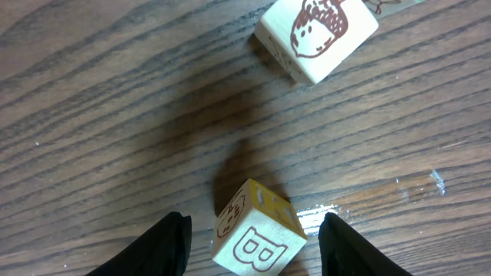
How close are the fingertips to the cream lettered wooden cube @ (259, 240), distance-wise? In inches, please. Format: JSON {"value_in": 0.5}
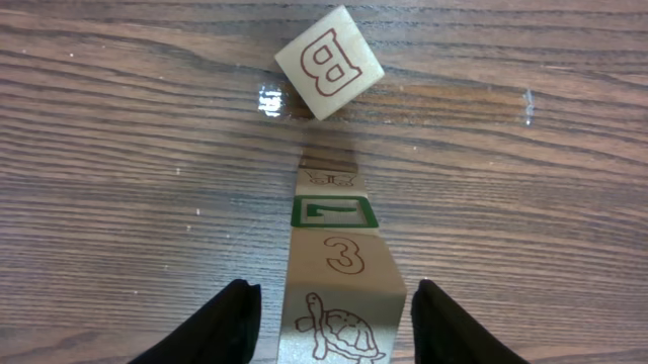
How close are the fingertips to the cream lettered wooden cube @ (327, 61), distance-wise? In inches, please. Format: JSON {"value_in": 3.2}
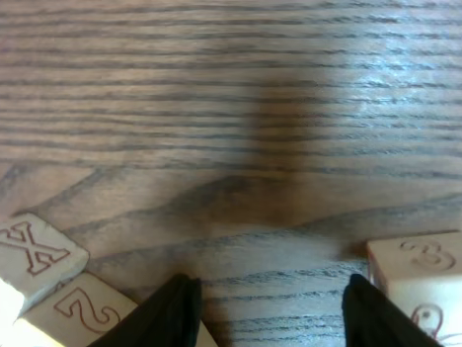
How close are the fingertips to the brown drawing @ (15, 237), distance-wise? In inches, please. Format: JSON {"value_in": 3.3}
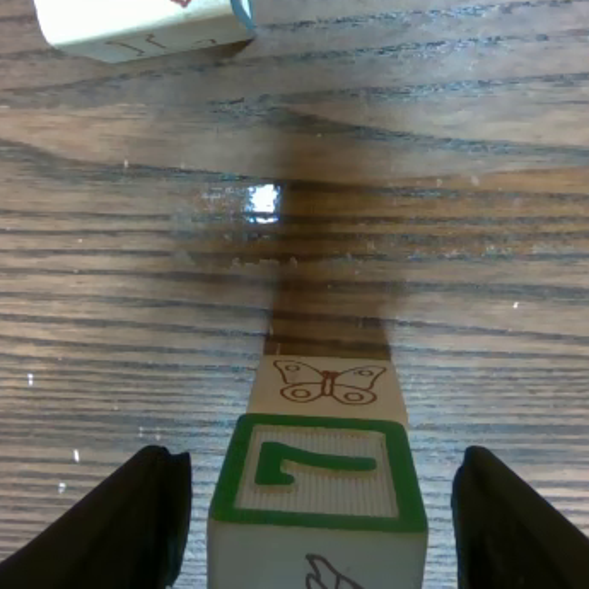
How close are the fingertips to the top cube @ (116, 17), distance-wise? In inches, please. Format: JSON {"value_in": 3.1}
